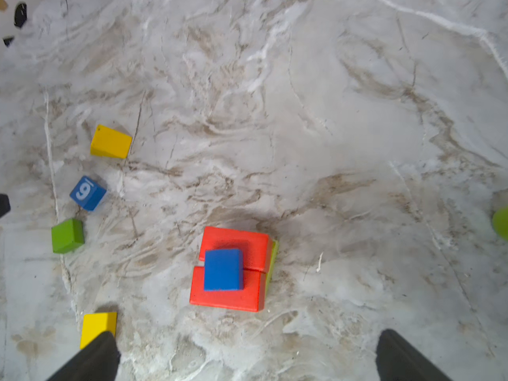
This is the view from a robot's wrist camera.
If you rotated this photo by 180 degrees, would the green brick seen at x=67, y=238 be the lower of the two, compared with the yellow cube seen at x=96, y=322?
yes
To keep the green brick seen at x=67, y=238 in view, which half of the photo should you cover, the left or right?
right
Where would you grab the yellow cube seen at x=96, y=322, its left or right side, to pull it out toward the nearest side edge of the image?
left
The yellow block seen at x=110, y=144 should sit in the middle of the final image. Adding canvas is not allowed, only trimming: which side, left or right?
right
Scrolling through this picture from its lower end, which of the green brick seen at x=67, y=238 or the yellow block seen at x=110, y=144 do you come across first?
the green brick
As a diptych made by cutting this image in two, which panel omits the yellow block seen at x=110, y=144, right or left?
right
